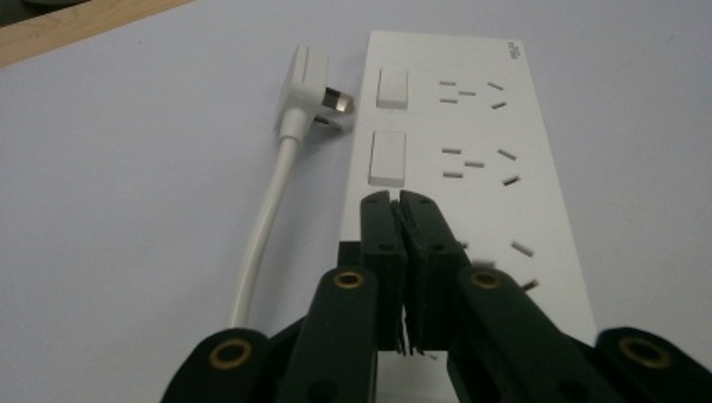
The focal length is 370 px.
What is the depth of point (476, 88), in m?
0.18
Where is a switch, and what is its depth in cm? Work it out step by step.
Position in the image: (387, 175)
Endpoints: (371, 158), (403, 159)
Size in pixels = sqrt((403 - 371)**2 + (159 - 158)**2) = 32 px
Real size ~ 1.3 cm
Distance from the camera = focal length * real size / size in pixels = 370 * 1.3 / 32 = 15.0 cm
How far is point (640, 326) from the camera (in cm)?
13.9
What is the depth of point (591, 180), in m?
0.18
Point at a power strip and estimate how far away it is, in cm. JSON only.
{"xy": [450, 141], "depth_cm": 15.7}
